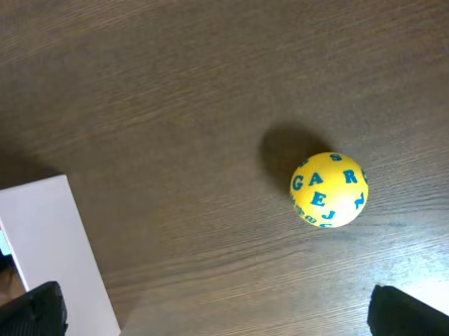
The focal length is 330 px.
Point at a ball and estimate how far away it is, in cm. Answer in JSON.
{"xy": [328, 195], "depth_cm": 26.1}
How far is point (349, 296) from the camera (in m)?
0.340
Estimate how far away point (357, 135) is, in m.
0.315
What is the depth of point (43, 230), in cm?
28.3
